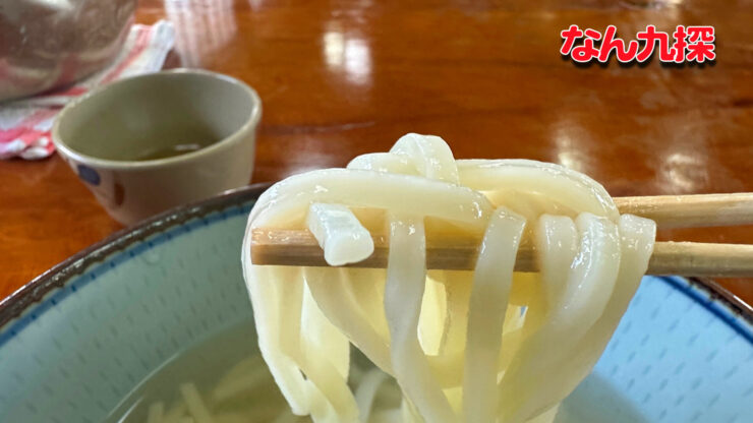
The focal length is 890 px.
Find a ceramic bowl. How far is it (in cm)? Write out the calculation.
Pixel: (160, 140)
Edges: (60, 155), (257, 122)
Span in pixels = √((257 − 60)² + (155 − 122)²) = 200 px
Actual span ≈ 8.8 cm
Depth = focal length × actual span ÷ span in pixels = 890 × 8.8 ÷ 200 = 39.2 cm
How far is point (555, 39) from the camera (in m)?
0.556
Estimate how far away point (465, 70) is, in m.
0.515
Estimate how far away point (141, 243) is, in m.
0.319
